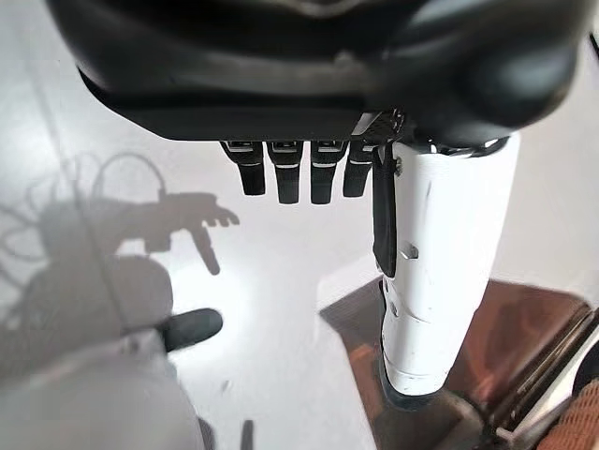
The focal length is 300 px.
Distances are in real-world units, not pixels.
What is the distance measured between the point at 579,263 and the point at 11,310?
36.25 inches

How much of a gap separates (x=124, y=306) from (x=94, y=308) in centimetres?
2.7

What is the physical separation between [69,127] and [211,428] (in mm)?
358

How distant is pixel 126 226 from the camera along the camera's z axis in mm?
330

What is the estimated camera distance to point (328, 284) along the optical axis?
410 millimetres

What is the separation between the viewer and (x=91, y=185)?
32.2 cm

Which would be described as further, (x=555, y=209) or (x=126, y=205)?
(x=555, y=209)

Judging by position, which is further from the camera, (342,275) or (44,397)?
(342,275)

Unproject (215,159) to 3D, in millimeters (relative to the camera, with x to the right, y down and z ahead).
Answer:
(-114, -75, 374)

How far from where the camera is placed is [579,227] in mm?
649

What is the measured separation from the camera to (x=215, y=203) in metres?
0.368

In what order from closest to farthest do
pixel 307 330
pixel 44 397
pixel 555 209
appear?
pixel 44 397 → pixel 307 330 → pixel 555 209

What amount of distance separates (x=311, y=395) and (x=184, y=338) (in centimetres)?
17.0

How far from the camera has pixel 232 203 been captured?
376 millimetres

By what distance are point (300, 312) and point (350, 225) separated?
0.139 m

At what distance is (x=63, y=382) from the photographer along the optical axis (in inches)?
11.33

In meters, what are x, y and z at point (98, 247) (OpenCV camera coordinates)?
(-0.219, 0.029, 0.318)

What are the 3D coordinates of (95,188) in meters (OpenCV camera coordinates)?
(-0.226, -0.034, 0.324)

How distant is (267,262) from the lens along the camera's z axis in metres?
0.384

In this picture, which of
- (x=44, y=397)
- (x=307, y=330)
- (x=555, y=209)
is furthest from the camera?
(x=555, y=209)

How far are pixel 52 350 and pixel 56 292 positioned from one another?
2.13 inches

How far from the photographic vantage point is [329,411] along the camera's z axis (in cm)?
38.4

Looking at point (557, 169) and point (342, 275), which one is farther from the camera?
point (557, 169)
